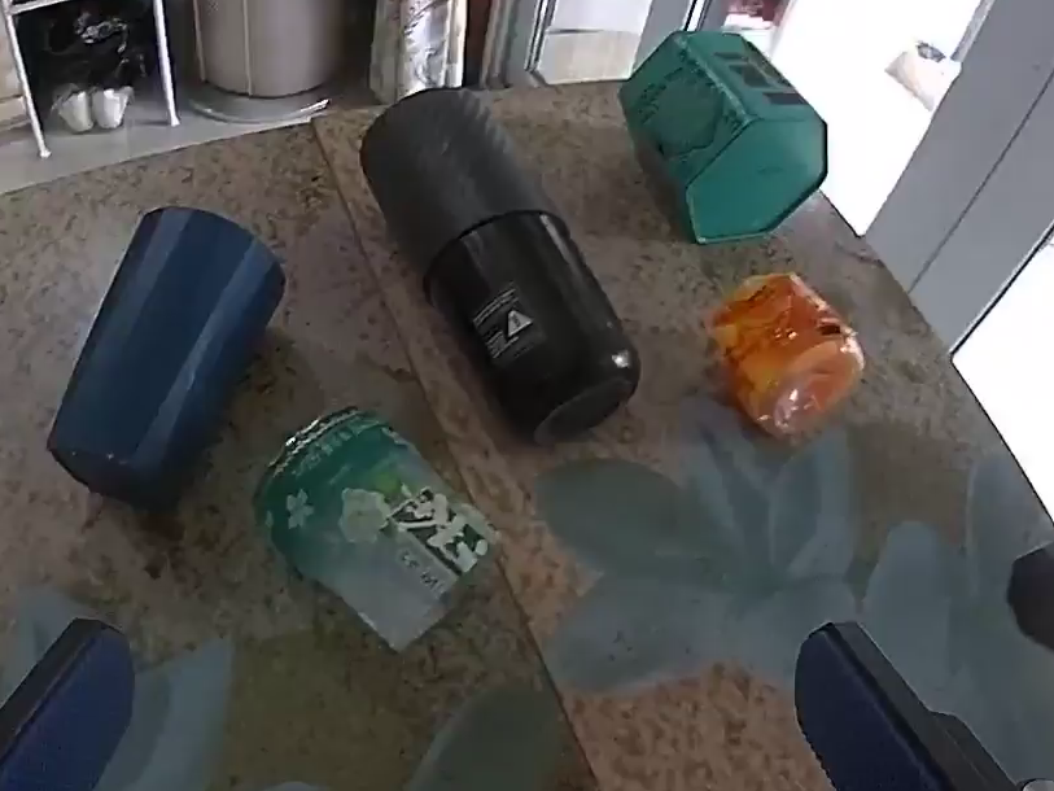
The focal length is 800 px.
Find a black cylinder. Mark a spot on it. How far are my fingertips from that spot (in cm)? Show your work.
Where the fingertips would meet: at (474, 608), depth ≈ 13.1 cm
Black cylinder: at (495, 261), depth ≈ 34.0 cm
Ahead = object depth - fingertip depth = 34.0 - 13.1 = 20.9 cm
Right of the fingertips ≈ 0.9 cm
Down from the fingertips ≈ -9.5 cm
Total distance = √(ahead² + right² + down²) = √(20.9² + 0.9² + (-9.5)²) = 23.0 cm
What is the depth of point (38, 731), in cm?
8.1
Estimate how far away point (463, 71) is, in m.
1.74
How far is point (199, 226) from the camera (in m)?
0.32
